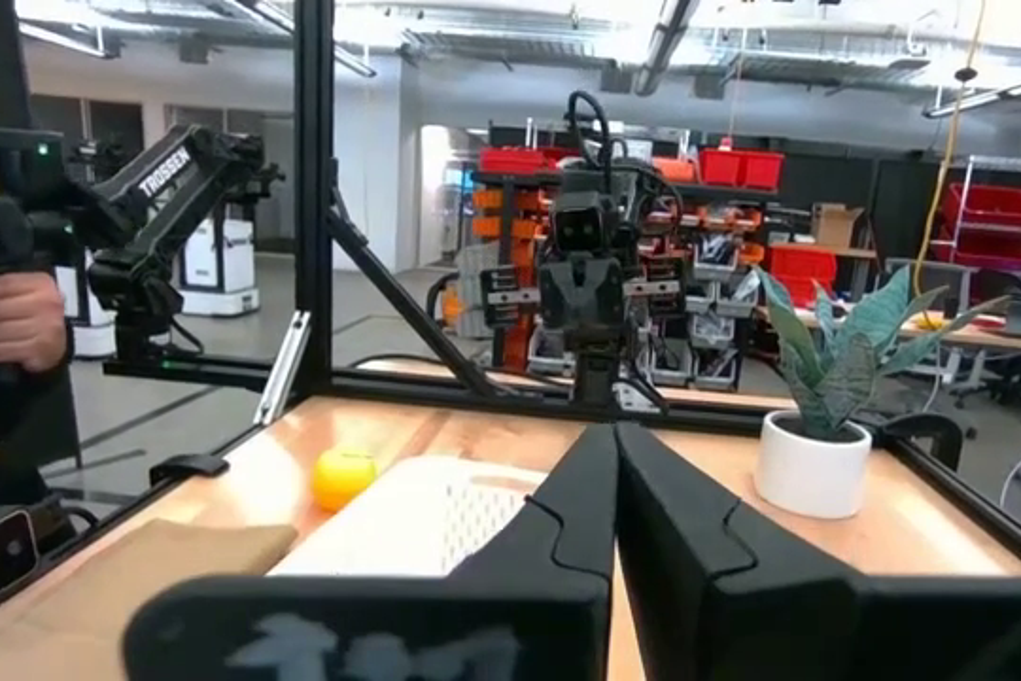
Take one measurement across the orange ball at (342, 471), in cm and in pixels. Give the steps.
Physical span: about 5.3 cm
Endpoints: (314, 498), (364, 452)
Span in the image = sqrt((364 - 314)^2 + (498 - 452)^2) = 68 px
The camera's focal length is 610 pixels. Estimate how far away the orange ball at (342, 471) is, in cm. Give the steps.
Depth = focal length * physical span / span in the image = 610 * 5.3 / 68 = 47.5 cm
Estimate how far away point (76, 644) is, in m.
0.322
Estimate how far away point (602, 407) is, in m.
0.759
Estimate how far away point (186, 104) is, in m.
4.765
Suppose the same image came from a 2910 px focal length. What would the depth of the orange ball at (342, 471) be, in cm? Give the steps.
Depth = focal length * physical span / span in the image = 2910 * 5.3 / 68 = 226.8 cm
